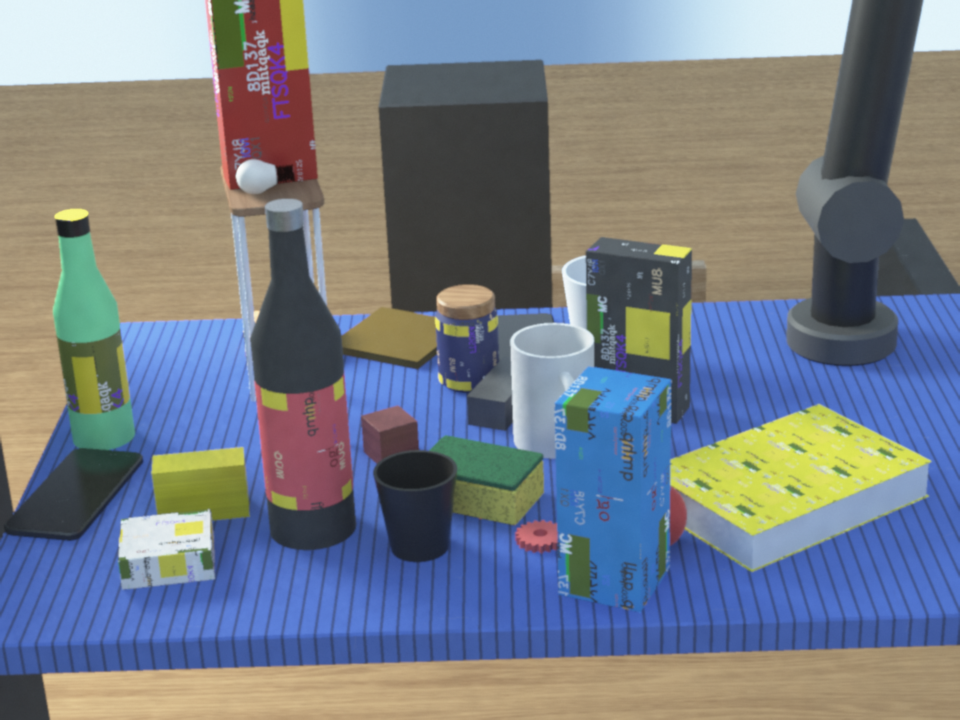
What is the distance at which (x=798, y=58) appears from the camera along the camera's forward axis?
19.721 feet

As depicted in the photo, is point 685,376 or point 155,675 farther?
point 155,675

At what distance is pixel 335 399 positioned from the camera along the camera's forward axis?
4.760 ft

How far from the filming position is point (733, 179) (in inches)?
193.43

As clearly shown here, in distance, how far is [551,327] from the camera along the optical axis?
1651 mm

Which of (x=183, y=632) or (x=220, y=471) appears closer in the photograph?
(x=183, y=632)

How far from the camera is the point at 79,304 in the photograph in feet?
5.301

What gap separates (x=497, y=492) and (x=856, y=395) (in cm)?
42.3

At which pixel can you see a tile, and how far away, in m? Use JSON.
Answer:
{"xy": [393, 338], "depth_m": 1.865}

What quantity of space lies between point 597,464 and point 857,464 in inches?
11.65

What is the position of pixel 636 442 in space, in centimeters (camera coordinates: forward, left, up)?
(132.4, -11.9, -6.3)

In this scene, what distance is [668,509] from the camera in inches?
55.78

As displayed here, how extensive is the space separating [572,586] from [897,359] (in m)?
0.556

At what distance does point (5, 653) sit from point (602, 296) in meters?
0.637

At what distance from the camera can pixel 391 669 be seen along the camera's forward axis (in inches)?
111.52

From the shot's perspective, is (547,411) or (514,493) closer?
(514,493)

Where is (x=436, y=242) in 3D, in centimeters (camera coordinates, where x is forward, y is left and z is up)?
(310.8, 7.8, 21.0)

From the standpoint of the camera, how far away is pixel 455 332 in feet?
5.663
